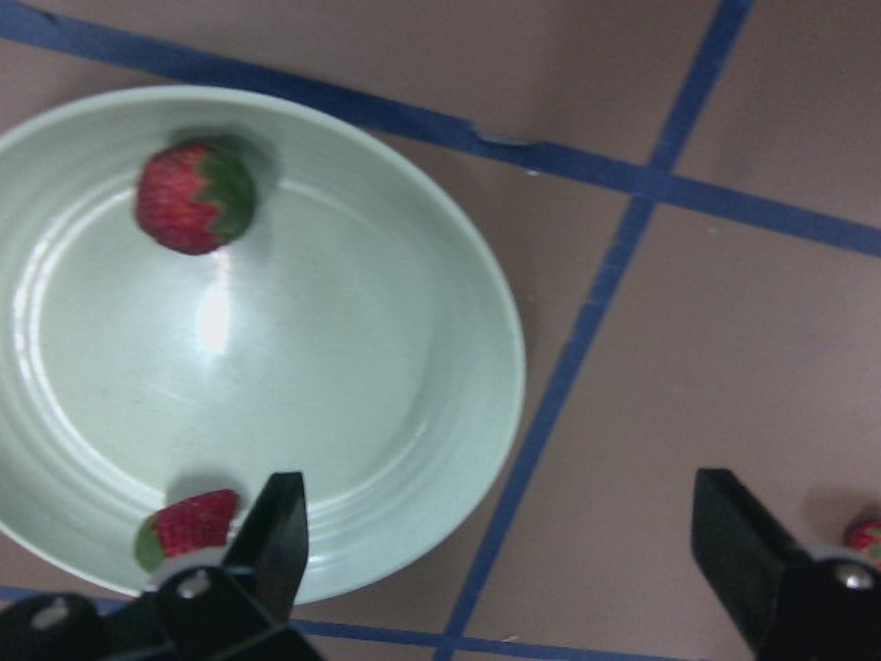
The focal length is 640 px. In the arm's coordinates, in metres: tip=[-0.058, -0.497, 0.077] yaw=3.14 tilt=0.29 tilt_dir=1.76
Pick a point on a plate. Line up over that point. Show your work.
Plate: at (340, 347)
Spot straight below the gripper: (478, 350)
Gap right in the picture ≈ -0.046 m
Gap up in the picture ≈ 0.002 m
Picture right, in the arm's axes = (cos(yaw), sin(yaw)) = (cos(3.14), sin(3.14)) = (-1.000, 0.002)
Picture up, in the arm's axes = (-sin(yaw), cos(yaw)) = (-0.002, -1.000)
Move = gap right · picture right + gap up · picture up = -0.046 · (-1.000, 0.002) + 0.002 · (-0.002, -1.000) = (0.046, -0.002) m
Target = tip + move = (-0.058, -0.497) + (0.046, -0.002) = (-0.012, -0.499) m
Distance to move = √(0.046² + (-0.002)²) = 0.046 m
Lined up already (within 0.02 m)? 0.046 ≥ 0.02, so no
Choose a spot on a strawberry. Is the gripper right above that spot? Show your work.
Strawberry: at (197, 196)
Spot straight below the gripper: (478, 350)
Gap right in the picture ≈ -0.077 m
Gap up in the picture ≈ 0.060 m
Picture right, in the arm's axes = (cos(yaw), sin(yaw)) = (cos(3.14), sin(3.14)) = (-1.000, 0.002)
Picture up, in the arm's axes = (-sin(yaw), cos(yaw)) = (-0.002, -1.000)
Move = gap right · picture right + gap up · picture up = -0.077 · (-1.000, 0.002) + 0.060 · (-0.002, -1.000) = (0.077, -0.060) m
Target = tip + move = (-0.058, -0.497) + (0.077, -0.060) = (0.019, -0.557) m
Distance to move = √(0.077² + (-0.060)²) = 0.098 m
Lined up (within 0.02 m)? 0.098 ≥ 0.02, so no
